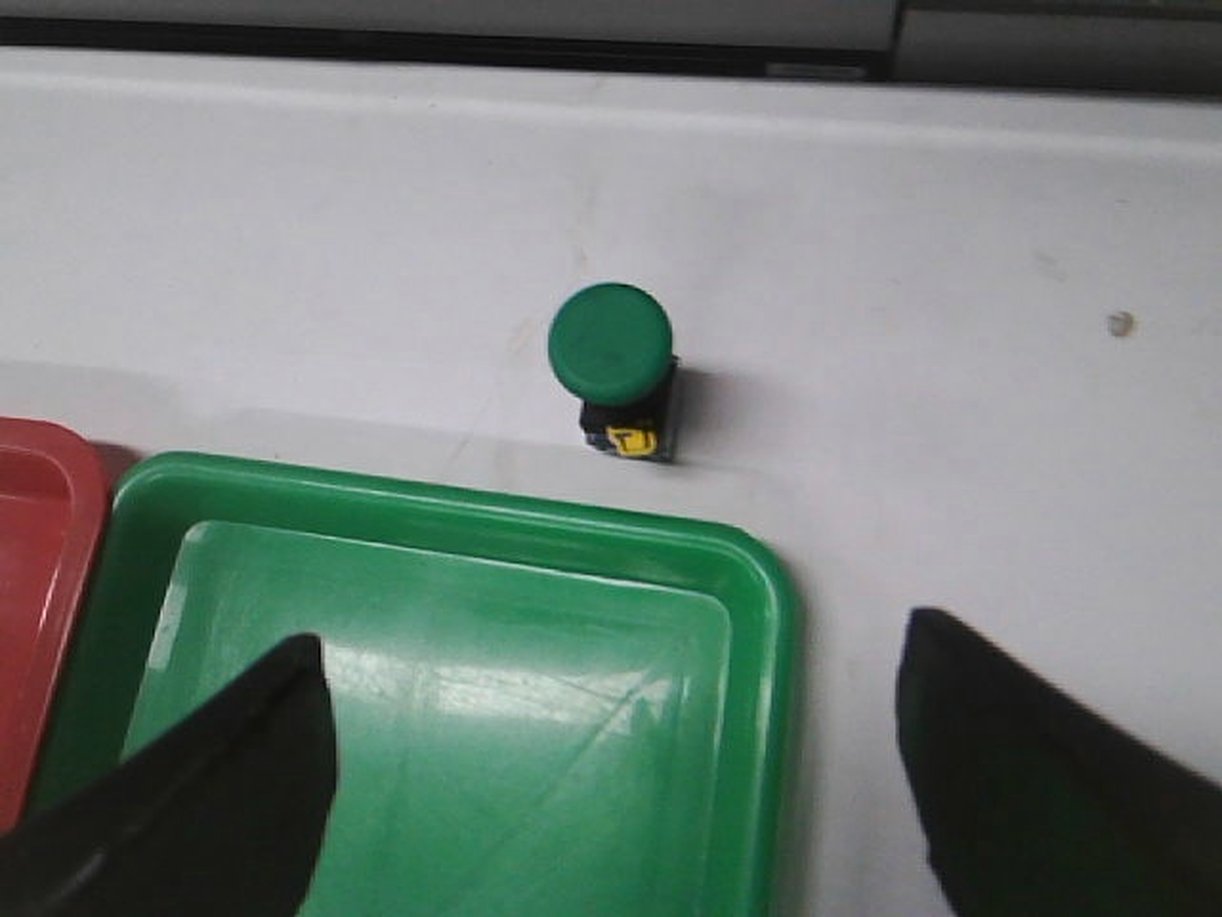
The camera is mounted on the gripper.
Am I right that the green button @ (608, 342) is wider than 0.02 metres? Answer yes or no.
Answer: Yes.
